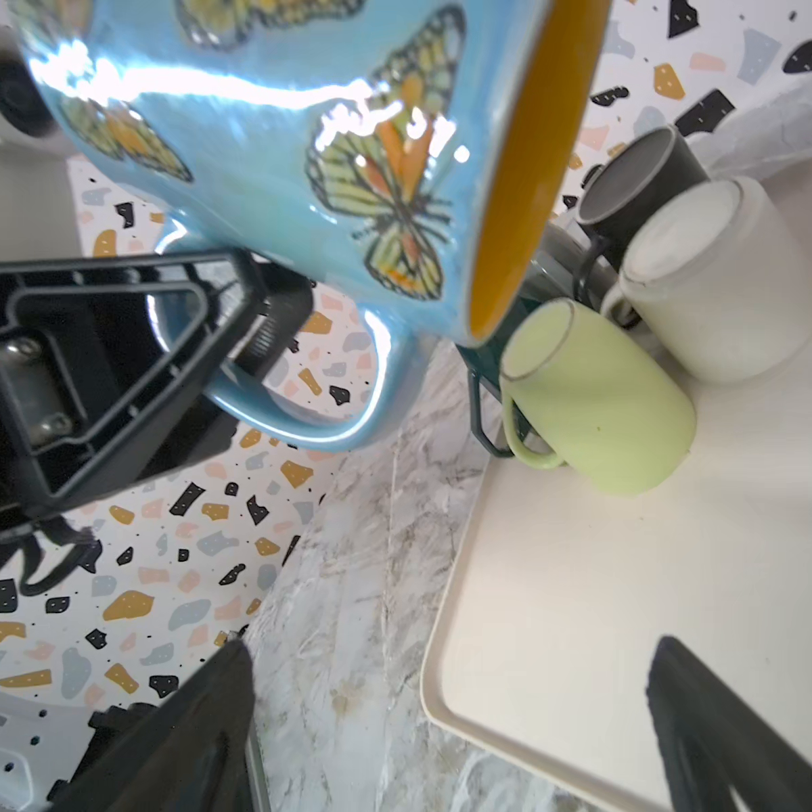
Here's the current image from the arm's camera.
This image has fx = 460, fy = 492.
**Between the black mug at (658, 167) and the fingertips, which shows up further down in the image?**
The fingertips are further down in the image.

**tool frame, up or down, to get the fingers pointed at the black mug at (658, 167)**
In the gripper frame, pointing straight at the black mug at (658, 167) requires the gripper to move up.

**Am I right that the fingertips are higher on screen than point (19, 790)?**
Yes.

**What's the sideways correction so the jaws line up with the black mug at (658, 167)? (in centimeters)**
For the black mug at (658, 167): 12.7 centimeters to the right.

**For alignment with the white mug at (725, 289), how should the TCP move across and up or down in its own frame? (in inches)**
The in-plane displacement from the gripper axis to the white mug at (725, 289) amounts to 5.4 inches to the right and 1.3 inches up.

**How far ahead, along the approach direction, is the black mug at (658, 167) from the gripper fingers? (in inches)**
10.1 inches ahead.

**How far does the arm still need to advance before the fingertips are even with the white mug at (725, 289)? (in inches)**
6.8 inches along the approach axis.

